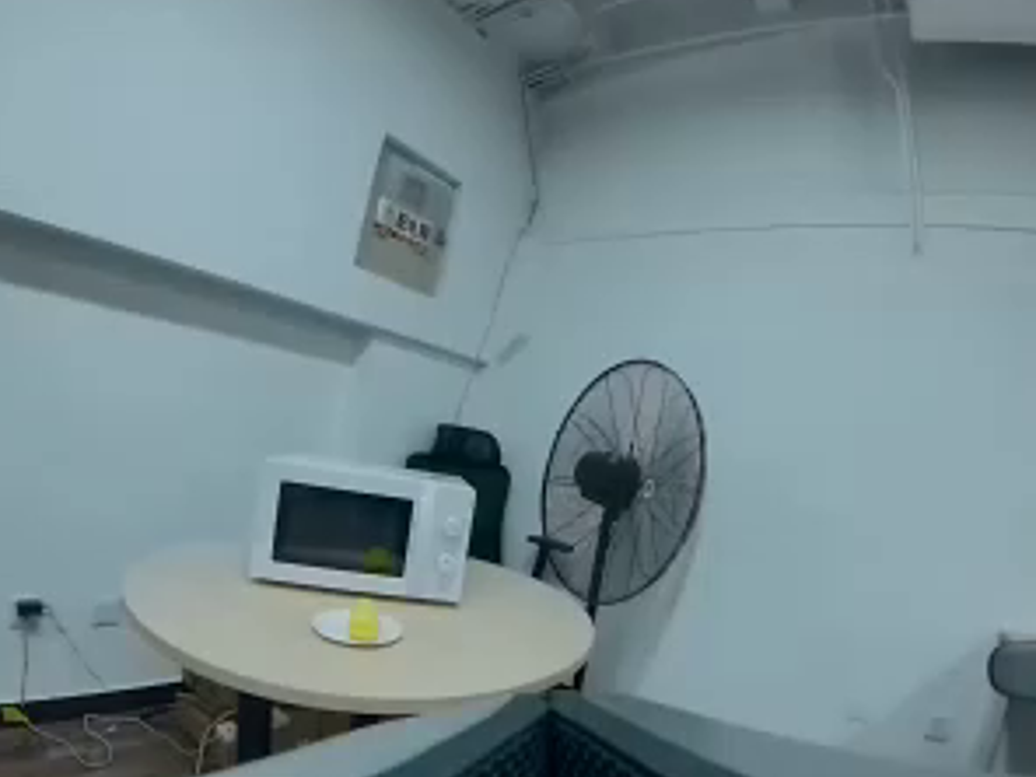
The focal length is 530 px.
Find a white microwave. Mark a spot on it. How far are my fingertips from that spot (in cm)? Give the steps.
Where the fingertips would meet: at (563, 688), depth: about 11.0 cm
White microwave: at (358, 530), depth: about 103.5 cm
Forward = object depth - fingertip depth = 103.5 - 11.0 = 92.5 cm
Right of the fingertips: about -34.8 cm
Down from the fingertips: about 11.9 cm
Straight-line distance = sqrt(forward^2 + right^2 + down^2) = sqrt(92.5^2 + (-34.8)^2 + 11.9^2) = 99.5 cm
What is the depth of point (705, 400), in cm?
199.8
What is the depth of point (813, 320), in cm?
179.5
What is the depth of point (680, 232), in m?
2.12
